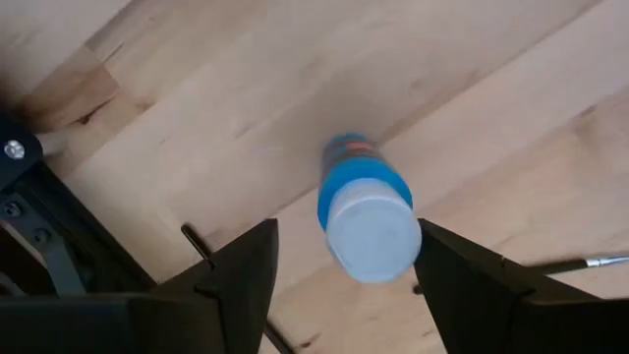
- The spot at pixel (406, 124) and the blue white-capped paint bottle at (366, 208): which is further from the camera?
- The spot at pixel (406, 124).
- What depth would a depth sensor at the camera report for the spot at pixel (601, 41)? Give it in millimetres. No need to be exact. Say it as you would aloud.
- One hundred sixty-two millimetres.
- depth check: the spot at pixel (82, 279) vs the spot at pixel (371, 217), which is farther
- The spot at pixel (82, 279).
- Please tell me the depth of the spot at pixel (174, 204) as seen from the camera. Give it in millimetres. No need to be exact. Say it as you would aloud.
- One hundred ninety-five millimetres.
